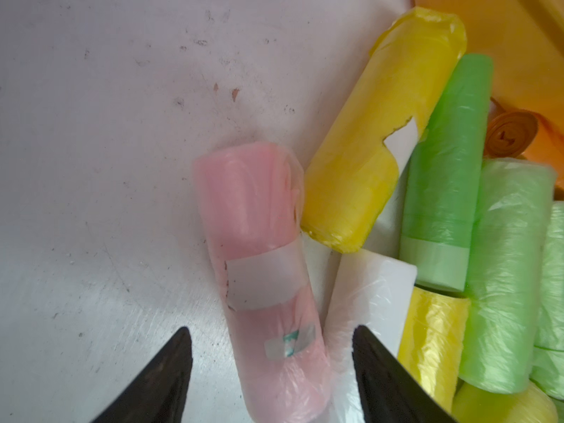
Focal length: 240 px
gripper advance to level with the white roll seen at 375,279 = 4.4 centimeters
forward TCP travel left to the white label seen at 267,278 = 2.2 centimeters
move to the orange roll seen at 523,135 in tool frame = 18.8 centimeters right, 5.4 centimeters up, 11.6 centimeters forward
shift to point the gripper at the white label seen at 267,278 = 0.1 centimeters left, 1.1 centimeters up
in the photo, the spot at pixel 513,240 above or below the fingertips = above
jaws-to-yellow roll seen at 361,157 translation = 5.0 centimeters right, 5.3 centimeters up, 6.4 centimeters forward
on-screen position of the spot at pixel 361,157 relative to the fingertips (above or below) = above
